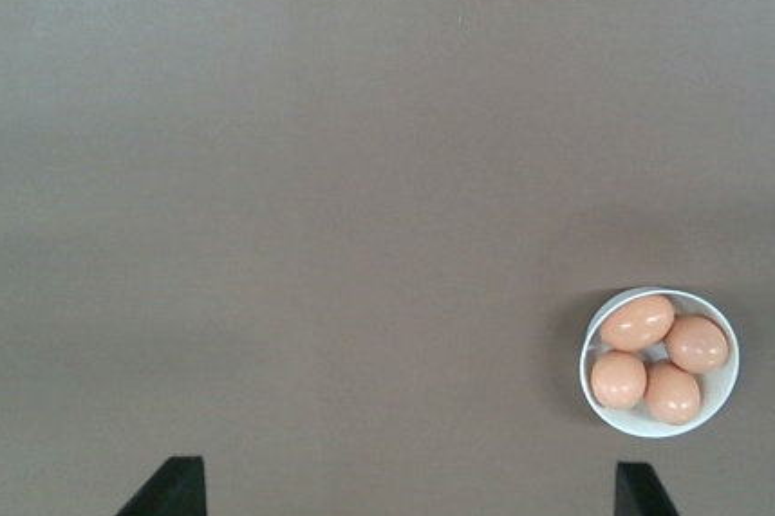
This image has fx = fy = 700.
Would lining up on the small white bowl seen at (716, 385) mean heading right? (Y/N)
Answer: Y
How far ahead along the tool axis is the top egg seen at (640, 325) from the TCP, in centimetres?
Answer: 34.8cm
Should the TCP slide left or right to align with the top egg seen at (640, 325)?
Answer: right
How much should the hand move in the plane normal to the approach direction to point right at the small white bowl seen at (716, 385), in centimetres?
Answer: 20.7cm to the right / 10.6cm down
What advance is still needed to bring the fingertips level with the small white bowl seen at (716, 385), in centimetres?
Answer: 35.2cm
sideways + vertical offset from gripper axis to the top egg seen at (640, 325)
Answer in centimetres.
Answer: 14.7cm to the right / 5.8cm down
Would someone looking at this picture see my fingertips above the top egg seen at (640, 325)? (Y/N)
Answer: N
